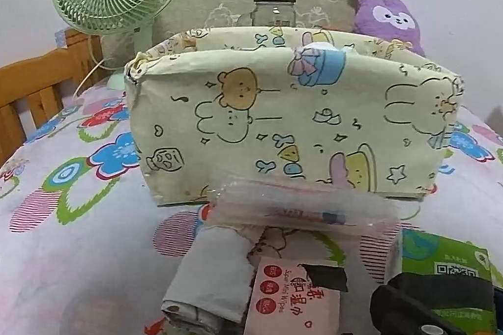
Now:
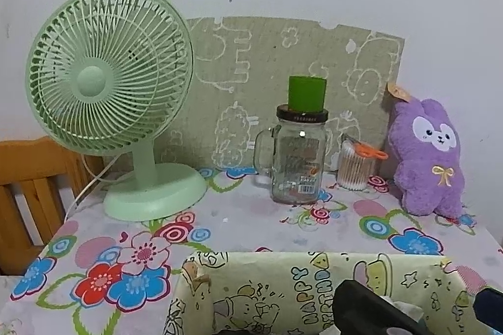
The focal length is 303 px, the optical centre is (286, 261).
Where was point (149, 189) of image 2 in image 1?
hidden
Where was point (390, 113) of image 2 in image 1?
[355, 7]
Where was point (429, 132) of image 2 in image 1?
[387, 16]
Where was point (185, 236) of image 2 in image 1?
hidden
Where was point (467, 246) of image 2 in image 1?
hidden
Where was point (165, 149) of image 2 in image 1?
hidden
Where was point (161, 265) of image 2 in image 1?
hidden
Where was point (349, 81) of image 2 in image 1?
out of view
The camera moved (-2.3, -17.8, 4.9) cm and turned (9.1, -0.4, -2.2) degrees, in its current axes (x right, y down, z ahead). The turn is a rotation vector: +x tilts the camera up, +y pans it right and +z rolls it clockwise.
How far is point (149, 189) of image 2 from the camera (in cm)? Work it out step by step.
Same point in image 1: hidden, so can't triangulate
Depth ≈ 42.6 cm
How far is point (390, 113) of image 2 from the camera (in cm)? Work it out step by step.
Same point in image 1: (355, 7)
Lens distortion: too large to triangulate
Depth ≈ 49.8 cm
